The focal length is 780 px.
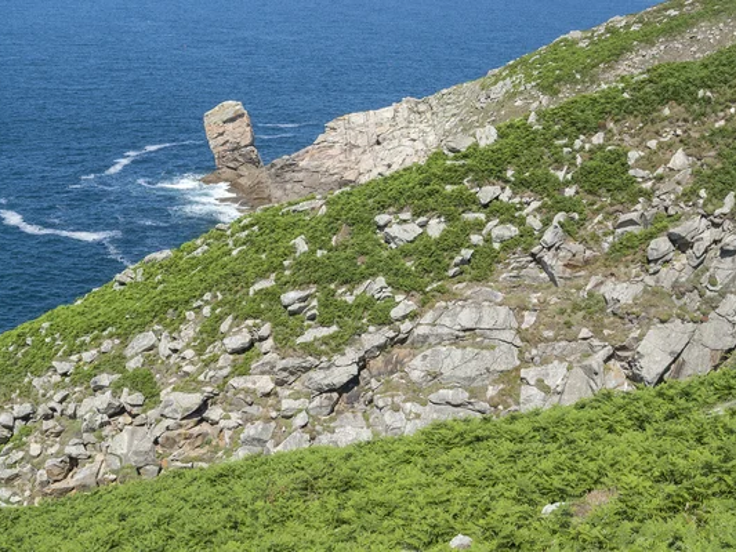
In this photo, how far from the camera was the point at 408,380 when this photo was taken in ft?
86.5

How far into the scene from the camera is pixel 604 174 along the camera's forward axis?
3080cm

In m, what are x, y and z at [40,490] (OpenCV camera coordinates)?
(-11.17, 7.33, 26.73)

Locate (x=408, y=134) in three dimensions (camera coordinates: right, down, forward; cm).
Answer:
(336, -1185, 6501)

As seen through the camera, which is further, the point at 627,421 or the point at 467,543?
the point at 627,421

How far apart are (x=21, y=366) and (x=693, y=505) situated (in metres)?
27.7

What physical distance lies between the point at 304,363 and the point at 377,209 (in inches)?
330

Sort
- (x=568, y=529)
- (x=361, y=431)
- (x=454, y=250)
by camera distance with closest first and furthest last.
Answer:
1. (x=568, y=529)
2. (x=361, y=431)
3. (x=454, y=250)

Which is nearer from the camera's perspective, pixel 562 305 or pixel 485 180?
pixel 562 305

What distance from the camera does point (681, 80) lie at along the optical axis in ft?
108

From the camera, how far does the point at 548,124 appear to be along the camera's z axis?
34.0 m

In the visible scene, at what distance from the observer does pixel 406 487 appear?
19.0 metres

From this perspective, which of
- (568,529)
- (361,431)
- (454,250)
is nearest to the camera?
(568,529)

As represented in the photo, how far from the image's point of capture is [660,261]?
27187 millimetres

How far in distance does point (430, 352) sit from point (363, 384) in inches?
100

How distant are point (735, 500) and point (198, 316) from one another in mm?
22172

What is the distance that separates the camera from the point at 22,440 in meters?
29.0

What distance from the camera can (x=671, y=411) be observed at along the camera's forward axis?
1989cm

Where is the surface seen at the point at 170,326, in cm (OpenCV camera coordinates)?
(-809, 207, 3200)

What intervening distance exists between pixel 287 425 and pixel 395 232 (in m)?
9.44

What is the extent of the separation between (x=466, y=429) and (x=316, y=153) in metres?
56.1

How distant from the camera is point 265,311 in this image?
100.0ft
